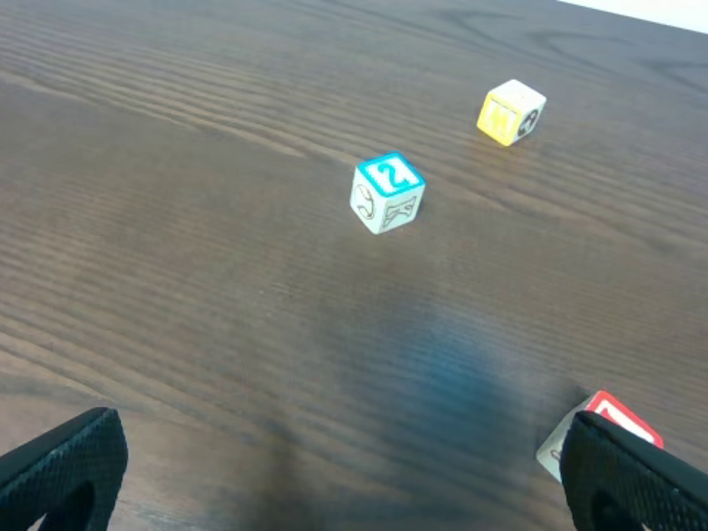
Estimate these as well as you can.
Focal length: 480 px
Q: to reach the pale block at (x=387, y=179) do the jaws go right?
A: yes
Q: From the tips of the fingers, how far forward along the approach axis is the pale block at (x=387, y=179)?
A: 0.184 m
